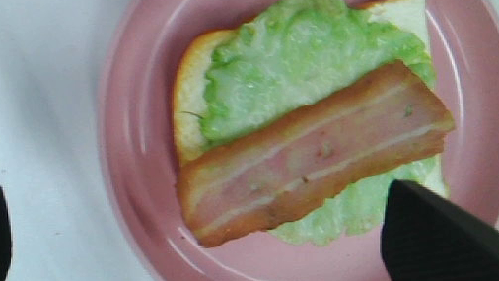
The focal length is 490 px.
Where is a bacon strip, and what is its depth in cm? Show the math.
Pixel: (260, 180)
Edge pixels: (183, 216), (436, 97)
Size in pixels = √((436 - 183)² + (216 - 97)²) = 280 px
True size ≈ 12.6 cm
Depth = focal length × true size / size in pixels = 490 × 12.6 / 280 = 22.1 cm
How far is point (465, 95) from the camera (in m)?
0.259
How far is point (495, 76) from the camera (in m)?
0.248
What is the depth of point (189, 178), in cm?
22.1
